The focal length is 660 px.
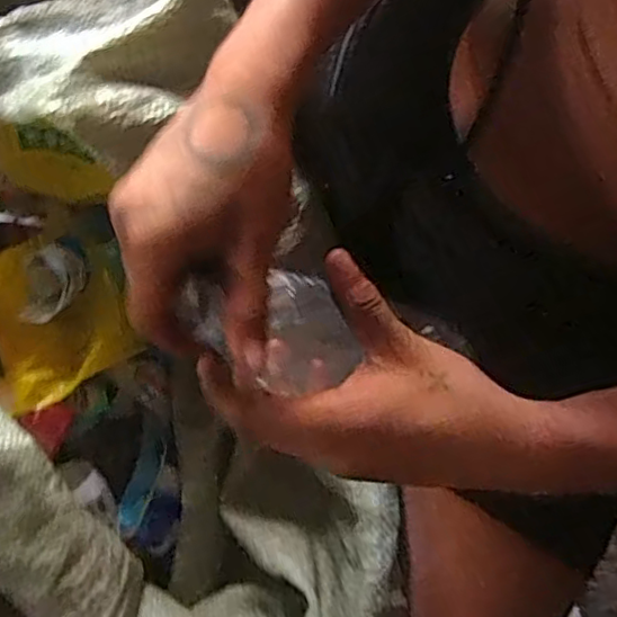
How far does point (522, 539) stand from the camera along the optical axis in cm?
50.1

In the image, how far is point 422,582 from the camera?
48.7 centimetres

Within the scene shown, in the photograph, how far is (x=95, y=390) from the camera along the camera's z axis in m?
0.540

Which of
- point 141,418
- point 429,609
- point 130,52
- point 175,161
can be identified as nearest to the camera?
point 175,161

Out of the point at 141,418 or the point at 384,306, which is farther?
the point at 141,418

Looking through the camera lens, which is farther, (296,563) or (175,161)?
(296,563)

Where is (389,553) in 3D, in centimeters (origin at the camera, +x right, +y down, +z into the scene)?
(4.7, 15.7, 47.6)

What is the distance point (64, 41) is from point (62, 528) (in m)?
0.356

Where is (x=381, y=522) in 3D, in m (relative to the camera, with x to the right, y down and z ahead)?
(0.044, 0.142, 0.490)

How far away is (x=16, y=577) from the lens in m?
0.459

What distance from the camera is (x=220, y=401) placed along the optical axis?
345mm

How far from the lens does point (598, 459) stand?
0.365 m

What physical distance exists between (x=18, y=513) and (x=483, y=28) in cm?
44.6

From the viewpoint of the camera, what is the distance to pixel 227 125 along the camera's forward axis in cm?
29.6

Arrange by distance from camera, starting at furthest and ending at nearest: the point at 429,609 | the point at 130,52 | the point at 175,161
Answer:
the point at 429,609, the point at 130,52, the point at 175,161

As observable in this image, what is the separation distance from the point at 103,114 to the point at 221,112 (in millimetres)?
156

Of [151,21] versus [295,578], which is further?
[295,578]

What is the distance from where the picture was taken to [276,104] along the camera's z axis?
1.002ft

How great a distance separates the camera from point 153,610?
0.497 m

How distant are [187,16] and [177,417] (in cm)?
31.5

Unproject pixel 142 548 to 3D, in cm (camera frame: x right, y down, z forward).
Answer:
(-13.3, 18.6, 52.7)

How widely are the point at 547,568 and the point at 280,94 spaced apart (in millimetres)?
368

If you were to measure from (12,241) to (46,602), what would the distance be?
27.0 centimetres
